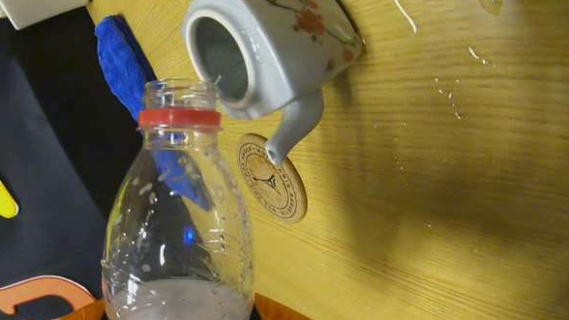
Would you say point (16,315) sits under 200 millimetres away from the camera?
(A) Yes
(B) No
(B) No

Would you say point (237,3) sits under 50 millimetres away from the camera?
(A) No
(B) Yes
(A) No

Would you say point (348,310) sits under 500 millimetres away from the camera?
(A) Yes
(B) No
(A) Yes

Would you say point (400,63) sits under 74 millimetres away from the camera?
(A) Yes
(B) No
(B) No

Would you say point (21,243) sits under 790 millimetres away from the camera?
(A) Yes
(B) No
(A) Yes

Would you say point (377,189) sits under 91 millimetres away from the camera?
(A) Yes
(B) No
(B) No

